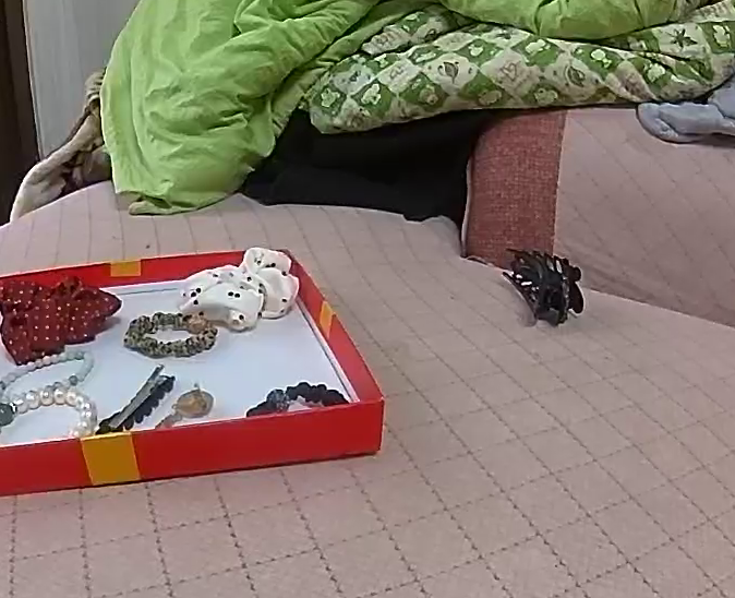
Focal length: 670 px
The point at 662,459 has a depth from the camera of 360 millimetres.
The camera sees the red tray located at 121,456 at a depth of 297 millimetres.
The estimated depth of the point at 510,545 from the camera is 288 millimetres.
Measured from the camera, the farther of the point at 111,573 and the point at 225,295 is the point at 225,295.
The photo places the point at 175,63 at a depth of 745 millimetres.
The point at 211,342 sits 434 millimetres from the camera.
